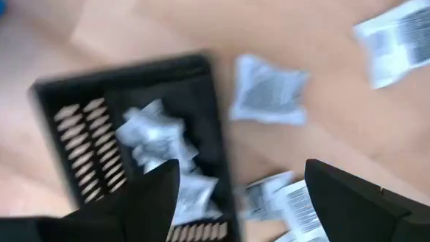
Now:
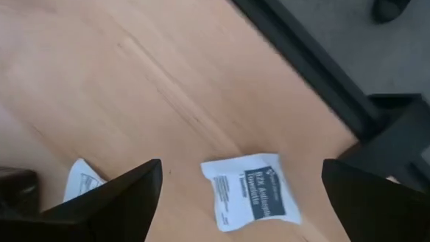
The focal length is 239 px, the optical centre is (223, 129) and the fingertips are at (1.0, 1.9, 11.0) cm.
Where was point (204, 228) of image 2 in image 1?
[359, 90]
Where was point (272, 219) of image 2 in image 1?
[428, 63]
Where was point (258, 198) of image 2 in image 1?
[417, 41]
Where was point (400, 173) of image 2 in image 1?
out of view
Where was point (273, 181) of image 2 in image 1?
out of view
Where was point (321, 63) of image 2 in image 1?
out of view
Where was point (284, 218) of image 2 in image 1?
out of view
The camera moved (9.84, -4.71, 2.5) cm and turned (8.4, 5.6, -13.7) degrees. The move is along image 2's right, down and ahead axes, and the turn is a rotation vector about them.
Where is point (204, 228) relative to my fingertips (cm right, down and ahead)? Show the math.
Match in image 1: (359, 90)
Lens distortion: small
Corrected for the turn = (359, 90) rotated by (-8.4, -5.6, 13.7) degrees = (330, 155)
Disparity in x = 330 - 204 = 126 px
Pixels from centre = 330 - 223 = 107 px
Depth = (focal length * move right - pixels from centre * move ahead) / disparity = (239 * 9.84 - 107 * 2.5) / 126 = (2351.76 - 267.5) / 126 = 2084.26 / 126 = 16.5 cm
Right of the camera = (x - centre x) * depth / focal length = (204 - 223) * 16.5 / 239 = -1.3 cm
Down from the camera = (y - centre y) * depth / focal length = (228 - 129) * 16.5 / 239 = 6.8 cm
From the fingertips = (right, down, depth) - fingertips = (-1.3, 6.8, 16.5) - (1.0, 1.9, 11.0) = (-2.3, 4.9, 5.5) cm
Would closing now pinch that exact spot? no
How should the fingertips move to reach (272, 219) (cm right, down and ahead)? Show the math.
Match in image 1: (428, 63)
Lens distortion: small
Corrected for the turn = (428, 63) rotated by (-8.4, -5.6, 13.7) degrees = (393, 146)
Disparity in x = 393 - 272 = 121 px
Pixels from centre = 393 - 223 = 170 px
Depth = (focal length * move right - pixels from centre * move ahead) / disparity = (239 * 9.84 - 170 * 2.5) / 121 = (2351.76 - 425) / 121 = 1926.76 / 121 = 15.9 cm
Right of the camera = (x - centre x) * depth / focal length = (272 - 223) * 15.9 / 239 = 3.3 cm
Down from the camera = (y - centre y) * depth / focal length = (219 - 129) * 15.9 / 239 = 6.0 cm
From the fingertips = (right, down, depth) - fingertips = (3.3, 6.0, 15.9) - (1.0, 1.9, 11.0) = (2.3, 4.1, 4.9) cm
Would closing now pinch that exact spot? no
